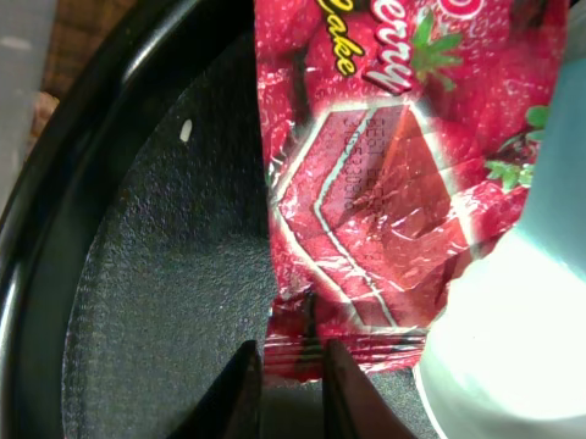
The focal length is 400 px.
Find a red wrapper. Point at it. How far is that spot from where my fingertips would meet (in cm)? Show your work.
Where the fingertips would meet: pixel (291, 360), depth ~ 9.5 cm
Red wrapper: pixel (407, 83), depth ~ 7.7 cm
Forward = object depth - fingertip depth = 7.7 - 9.5 = -1.8 cm
Right of the fingertips ~ 2.3 cm
Down from the fingertips ~ -6.0 cm
Total distance = sqrt(forward**2 + right**2 + down**2) = sqrt((-1.8)**2 + 2.3**2 + (-6.0)**2) = 6.7 cm
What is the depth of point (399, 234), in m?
0.085
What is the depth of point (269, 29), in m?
0.075
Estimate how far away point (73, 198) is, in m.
0.095
